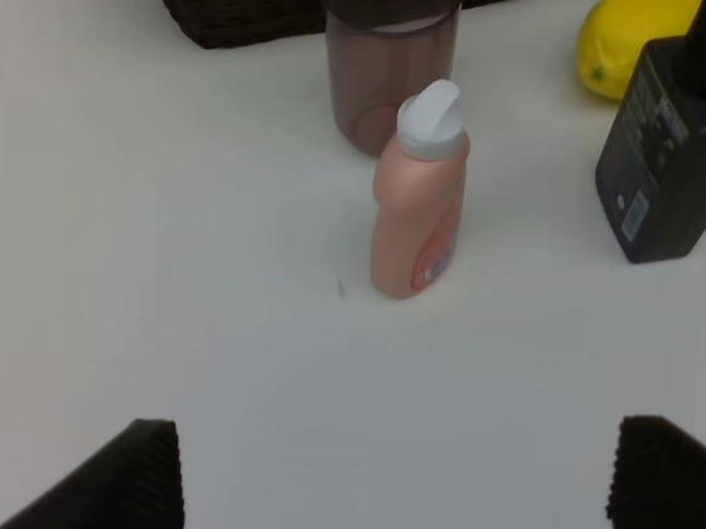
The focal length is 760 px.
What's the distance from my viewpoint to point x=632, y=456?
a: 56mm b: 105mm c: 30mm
b
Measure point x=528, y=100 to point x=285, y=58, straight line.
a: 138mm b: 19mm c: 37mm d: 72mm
a
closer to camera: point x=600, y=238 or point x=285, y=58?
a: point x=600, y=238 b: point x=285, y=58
a
